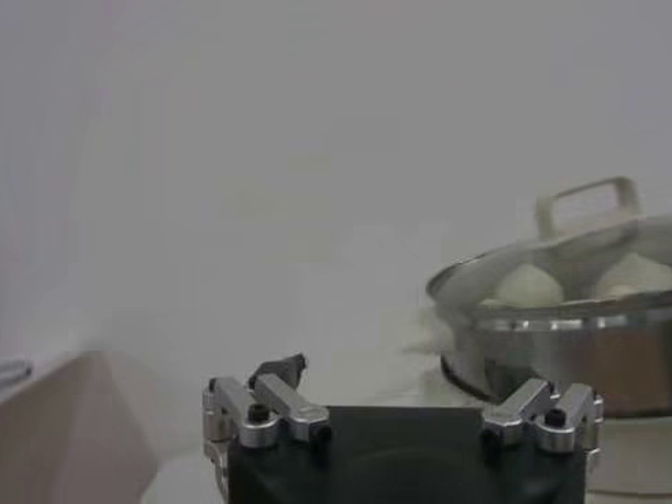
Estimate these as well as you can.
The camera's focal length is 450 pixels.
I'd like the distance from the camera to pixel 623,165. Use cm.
About 65.7 cm
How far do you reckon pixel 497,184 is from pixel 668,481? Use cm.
About 47.8 cm
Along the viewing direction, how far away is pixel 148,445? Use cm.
About 70.9 cm
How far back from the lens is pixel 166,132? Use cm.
About 67.1 cm
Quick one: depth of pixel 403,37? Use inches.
About 25.8 in
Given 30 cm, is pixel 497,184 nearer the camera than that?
No
